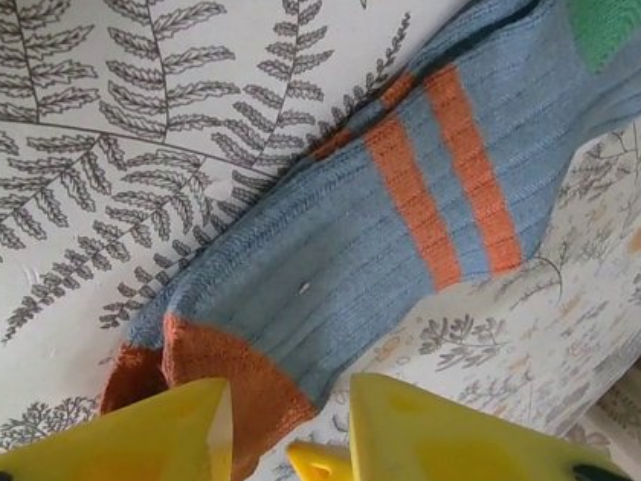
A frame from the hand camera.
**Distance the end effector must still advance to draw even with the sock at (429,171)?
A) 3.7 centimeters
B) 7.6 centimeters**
B) 7.6 centimeters

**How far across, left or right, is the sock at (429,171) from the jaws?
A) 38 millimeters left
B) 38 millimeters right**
B) 38 millimeters right

